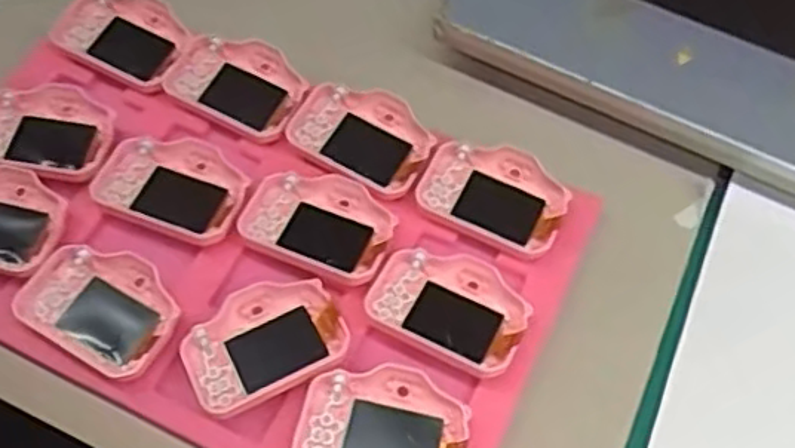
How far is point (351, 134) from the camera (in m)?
0.502
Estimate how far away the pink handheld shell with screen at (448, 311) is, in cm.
45.5
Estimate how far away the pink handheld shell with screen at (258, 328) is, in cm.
44.6
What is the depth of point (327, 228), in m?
0.472
